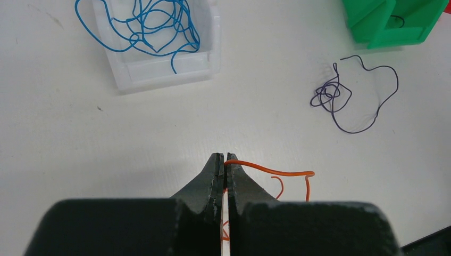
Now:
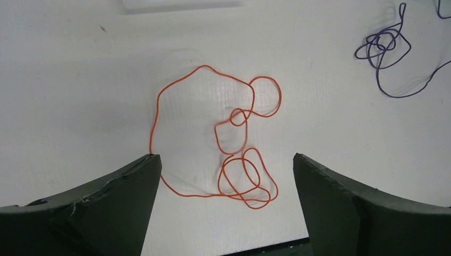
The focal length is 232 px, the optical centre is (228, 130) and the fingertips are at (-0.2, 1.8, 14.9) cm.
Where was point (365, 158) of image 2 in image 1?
[345, 190]
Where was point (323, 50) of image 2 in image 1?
[284, 103]
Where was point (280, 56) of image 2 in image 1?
[249, 113]
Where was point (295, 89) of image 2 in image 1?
[268, 138]
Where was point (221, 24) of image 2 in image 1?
[197, 94]
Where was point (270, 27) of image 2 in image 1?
[238, 91]
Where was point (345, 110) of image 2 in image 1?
[315, 149]
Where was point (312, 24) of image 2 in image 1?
[271, 85]
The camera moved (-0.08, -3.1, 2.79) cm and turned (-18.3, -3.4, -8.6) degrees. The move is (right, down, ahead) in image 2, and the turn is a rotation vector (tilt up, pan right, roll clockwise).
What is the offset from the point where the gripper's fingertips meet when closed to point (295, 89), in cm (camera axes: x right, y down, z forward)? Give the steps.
Same point in image 1: (268, 138)
Lens distortion: small
Corrected for the turn = (268, 138) rotated by (18.3, 3.4, 8.6) degrees = (288, 69)
Shift in y = 69 - 89 = -20 px
Pixels from centre = 69 - 130 = -61 px
Depth = (focal length * move down - pixels from centre * move ahead) / shift = (232 * (-3.1) - (-61) * 2.79) / (-20) = (-719.2 - (-170.19)) / (-20) = -549.01 / (-20) = 27.5 cm
Right of the camera = (x - centre x) * depth / focal length = (295 - 228) * 27.5 / 232 = 7.9 cm
Down from the camera = (y - centre y) * depth / focal length = (89 - 130) * 27.5 / 232 = -4.9 cm
Offset = (right, down, depth) - fingertips = (7.9, -4.9, 27.5) - (-0.2, 1.8, 14.9) = (8.1, -6.7, 12.6) cm
Between the fingers? no
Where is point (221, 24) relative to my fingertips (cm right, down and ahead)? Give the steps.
Same point in image 1: (197, 94)
Lens distortion: small
Corrected for the turn = (197, 94) rotated by (18.3, 3.4, 8.6) degrees = (221, 8)
Shift in y = 8 - 24 = -16 px
Pixels from centre = 8 - 130 = -122 px
Depth = (focal length * move down - pixels from centre * move ahead) / shift = (232 * (-3.1) - (-122) * 2.79) / (-16) = (-719.2 - (-340.38)) / (-16) = -378.82 / (-16) = 23.7 cm
Right of the camera = (x - centre x) * depth / focal length = (221 - 228) * 23.7 / 232 = -0.7 cm
Down from the camera = (y - centre y) * depth / focal length = (24 - 130) * 23.7 / 232 = -10.8 cm
Offset = (right, down, depth) - fingertips = (-0.7, -10.8, 23.7) - (-0.2, 1.8, 14.9) = (-0.5, -12.6, 8.8) cm
Between the fingers? no
